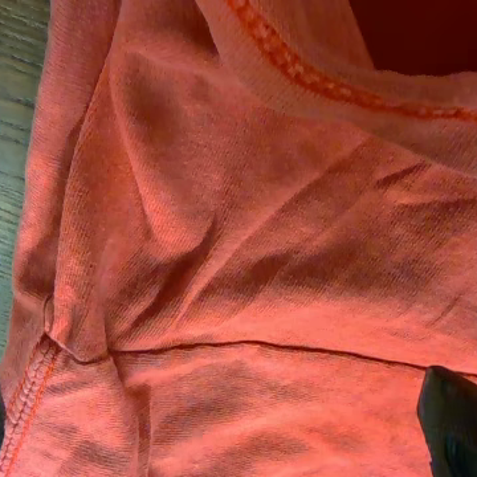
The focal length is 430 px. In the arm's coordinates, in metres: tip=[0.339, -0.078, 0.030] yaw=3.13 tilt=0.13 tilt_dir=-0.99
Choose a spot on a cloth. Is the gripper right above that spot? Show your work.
Cloth: pixel (314, 224)
Spot straight below the gripper: (218, 330)
Offset right in the picture ≈ 0.024 m
Offset up in the picture ≈ 0.031 m
Picture right, in the arm's axes = (cos(yaw), sin(yaw)) = (cos(3.13), sin(3.13)) = (-1.000, 0.012)
Picture up, in the arm's axes = (-sin(yaw), cos(yaw)) = (-0.012, -1.000)
Move = offset right × picture right + offset up × picture up = 0.024 × (-1.000, 0.012) + 0.031 × (-0.012, -1.000) = (-0.024, -0.031) m
Target = tip + move = (0.339, -0.078) + (-0.024, -0.031) = (0.315, -0.109) m
Distance to move = √((-0.024)² + (-0.031)²) = 0.039 m
Lined up (within 0.02 m)? 0.039 ≥ 0.02, so no
